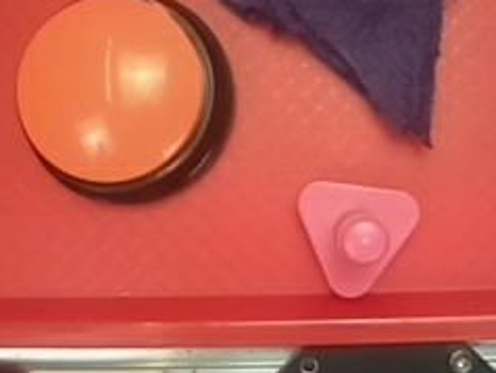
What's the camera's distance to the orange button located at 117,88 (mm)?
251 mm or so.
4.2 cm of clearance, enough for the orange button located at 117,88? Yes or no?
No.
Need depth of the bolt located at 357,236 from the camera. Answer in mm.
Roughly 270 mm.
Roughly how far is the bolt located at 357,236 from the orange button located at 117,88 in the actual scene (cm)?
It comes to 10.6 cm.
